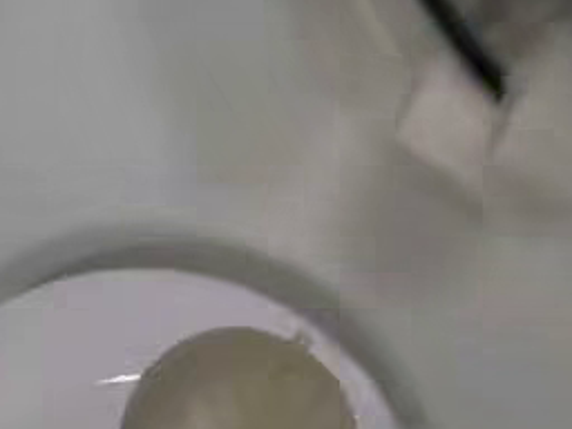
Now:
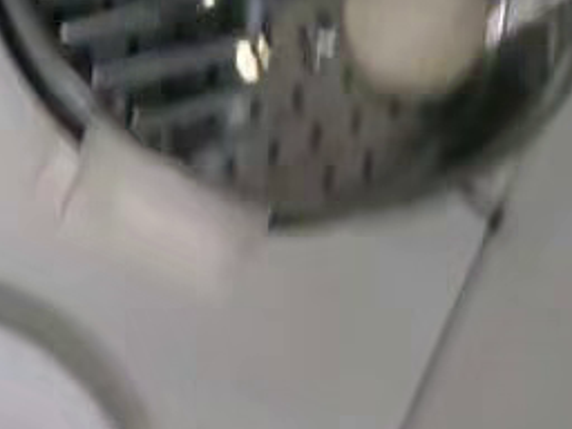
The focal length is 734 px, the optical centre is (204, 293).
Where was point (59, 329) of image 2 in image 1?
[341, 314]
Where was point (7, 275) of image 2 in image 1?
[289, 248]
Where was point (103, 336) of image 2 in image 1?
[390, 325]
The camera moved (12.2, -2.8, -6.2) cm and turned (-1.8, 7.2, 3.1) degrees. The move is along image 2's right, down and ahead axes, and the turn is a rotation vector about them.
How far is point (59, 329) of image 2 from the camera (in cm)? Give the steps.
In image 1: (341, 314)
Lens distortion: small
Without the rotation = (341, 314) rotated by (1.8, -7.2, -3.1) degrees = (248, 286)
Shift in x = 248 - 59 = 189 px
Pixels from centre = 248 - 204 = 44 px
Depth = (focal length * move right - pixels from centre * move ahead) / shift = (734 * 12.2 - 44 * (-6.2)) / 189 = (8954.8 - (-272.8)) / 189 = 9227.6 / 189 = 48.8 cm
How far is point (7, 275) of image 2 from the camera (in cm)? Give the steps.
In image 1: (289, 248)
Lens distortion: small
Without the rotation = (289, 248) rotated by (1.8, -7.2, -3.1) degrees = (193, 223)
Shift in x = 193 - 7 = 186 px
Pixels from centre = 193 - 204 = -11 px
Depth = (focal length * move right - pixels from centre * move ahead) / shift = (734 * 12.2 - (-11) * (-6.2)) / 186 = (8954.8 - 68.2) / 186 = 8886.6 / 186 = 47.8 cm
